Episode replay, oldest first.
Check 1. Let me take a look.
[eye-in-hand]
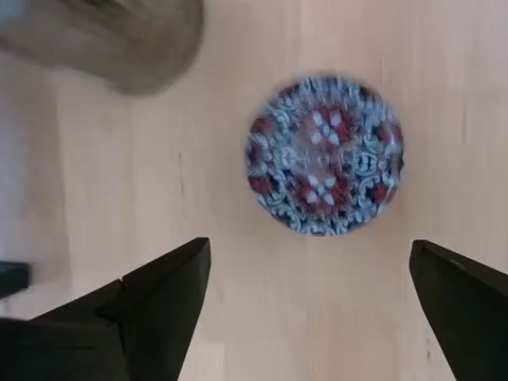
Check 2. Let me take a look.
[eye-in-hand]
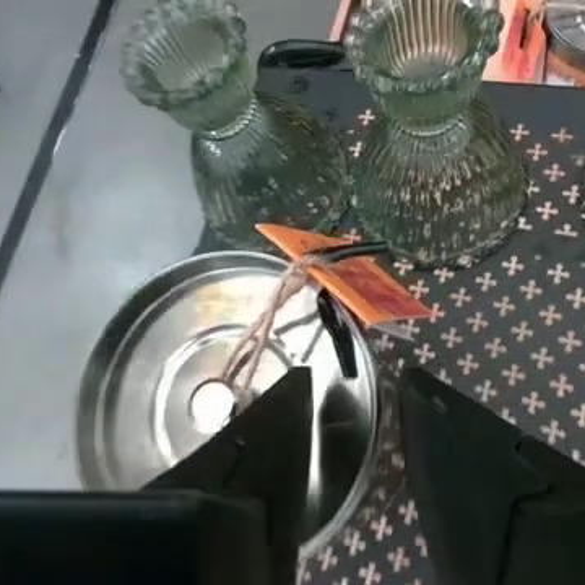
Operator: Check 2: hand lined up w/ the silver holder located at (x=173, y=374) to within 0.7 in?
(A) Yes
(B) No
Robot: (B)
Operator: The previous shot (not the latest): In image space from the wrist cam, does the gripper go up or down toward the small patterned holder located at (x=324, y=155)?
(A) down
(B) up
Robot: (B)
